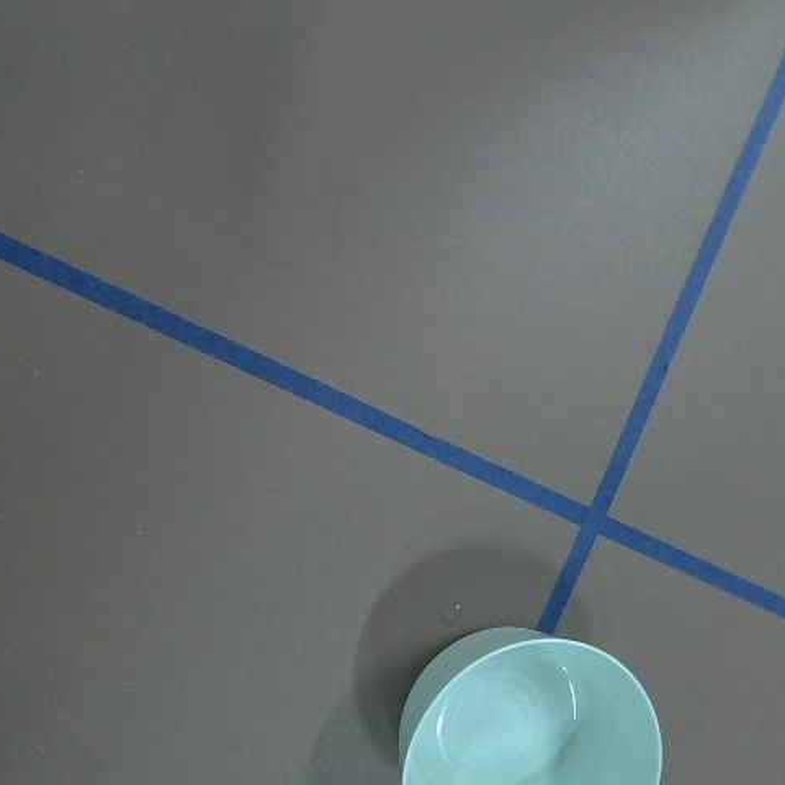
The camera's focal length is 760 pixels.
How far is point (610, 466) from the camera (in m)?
0.37
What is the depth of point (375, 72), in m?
0.34
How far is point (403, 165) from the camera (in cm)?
34.2
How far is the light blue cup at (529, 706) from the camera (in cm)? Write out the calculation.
Actual size ≈ 10.8 cm
Edge pixels: (404, 706), (651, 706)
Apparent size = 651 − 404 = 247 px
Distance = focal length × actual size / apparent size = 760 × 10.8 / 247 = 33.2 cm
